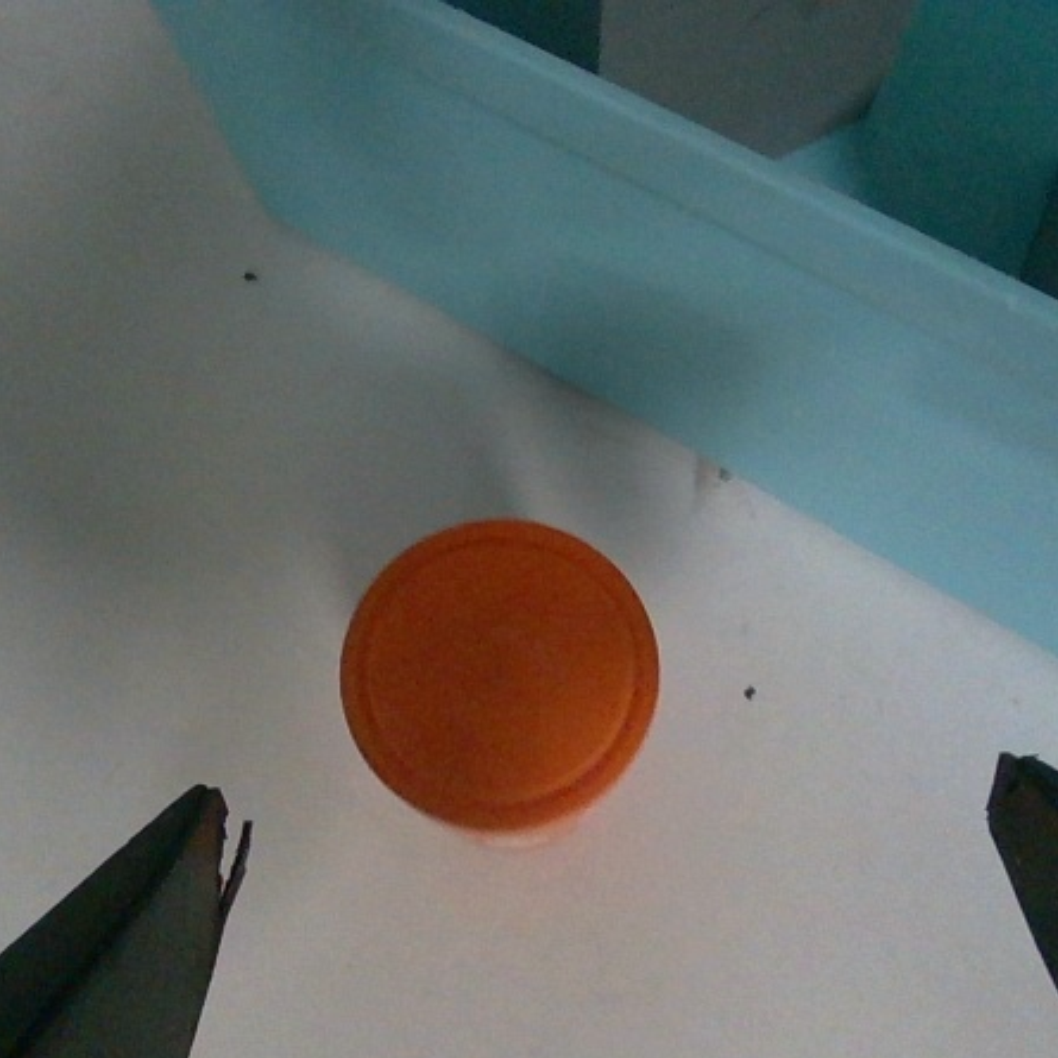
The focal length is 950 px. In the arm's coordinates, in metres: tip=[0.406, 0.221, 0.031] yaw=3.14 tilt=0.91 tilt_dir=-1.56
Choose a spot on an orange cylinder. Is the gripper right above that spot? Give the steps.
Orange cylinder: pixel (500, 671)
Going straight down, the gripper lands at: (551, 837)
Error right in the picture ≈ -0.007 m
Error up in the picture ≈ 0.024 m
Picture right, in the arm's axes = (cos(yaw), sin(yaw)) = (cos(3.14), sin(3.14)) = (-1.000, 0.002)
Picture up, in the arm's axes = (-sin(yaw), cos(yaw)) = (-0.002, -1.000)
Move = error right × picture right + error up × picture up = -0.007 × (-1.000, 0.002) + 0.024 × (-0.002, -1.000) = (0.007, -0.024) m
New position = tip + move = (0.406, 0.221) + (0.007, -0.024) = (0.413, 0.197) m
Length of the move = √(0.007² + (-0.024)²) = 0.025 m
Lined up (within 0.02 m)? 0.025 ≥ 0.02, so no
